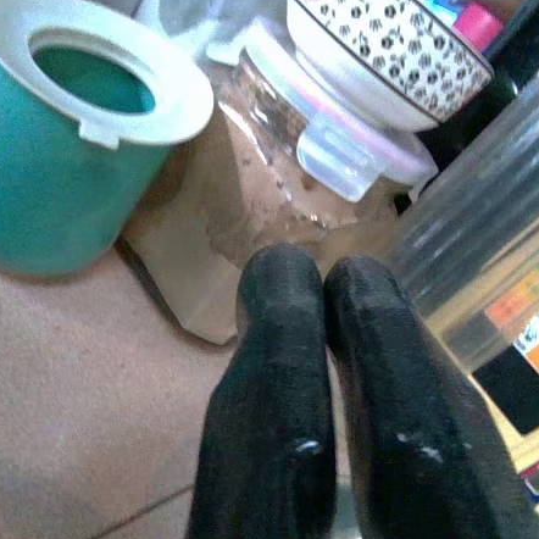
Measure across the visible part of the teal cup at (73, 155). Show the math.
Actual size ≈ 12.1 cm
Endpoints: (53, 276), (100, 5)
Apparent size = sqrt((100 - 53)^2 + (276 - 5)^2) = 275 px
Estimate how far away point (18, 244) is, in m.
0.204
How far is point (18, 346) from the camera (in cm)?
19.6
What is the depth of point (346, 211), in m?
0.216
